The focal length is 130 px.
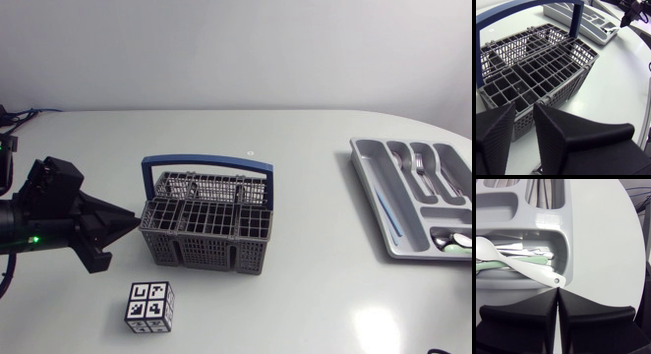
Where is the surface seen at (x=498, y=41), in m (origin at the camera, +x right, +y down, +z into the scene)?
(-0.114, -0.084, 0.211)

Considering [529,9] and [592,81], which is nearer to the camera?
[592,81]

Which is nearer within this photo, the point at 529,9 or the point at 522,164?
the point at 522,164

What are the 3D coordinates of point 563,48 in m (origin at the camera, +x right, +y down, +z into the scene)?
(0.002, -0.075, 0.253)

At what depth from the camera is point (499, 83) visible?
0.16 m

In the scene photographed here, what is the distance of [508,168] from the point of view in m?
0.20

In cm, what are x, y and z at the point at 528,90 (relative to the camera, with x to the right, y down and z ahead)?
(-4.4, 0.4, 16.8)

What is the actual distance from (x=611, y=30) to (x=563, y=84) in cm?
58.6

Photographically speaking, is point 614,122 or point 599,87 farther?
point 599,87

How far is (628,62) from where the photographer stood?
518 millimetres

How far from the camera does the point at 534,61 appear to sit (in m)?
0.20

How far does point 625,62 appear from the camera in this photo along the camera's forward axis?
509 mm

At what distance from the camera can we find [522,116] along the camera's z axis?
0.15 metres

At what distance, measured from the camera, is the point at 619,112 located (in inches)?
13.69

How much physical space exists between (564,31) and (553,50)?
8.6 centimetres

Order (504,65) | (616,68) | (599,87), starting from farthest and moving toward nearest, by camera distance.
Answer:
1. (616,68)
2. (599,87)
3. (504,65)

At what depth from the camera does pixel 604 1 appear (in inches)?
46.98

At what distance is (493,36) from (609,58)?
1.448 feet

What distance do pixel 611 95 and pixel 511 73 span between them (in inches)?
11.60

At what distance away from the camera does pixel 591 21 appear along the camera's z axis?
56.8 cm

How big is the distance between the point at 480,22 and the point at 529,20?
0.50m

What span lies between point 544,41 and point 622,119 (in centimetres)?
28.2

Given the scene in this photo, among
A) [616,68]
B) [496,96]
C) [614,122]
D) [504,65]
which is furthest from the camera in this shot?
[616,68]
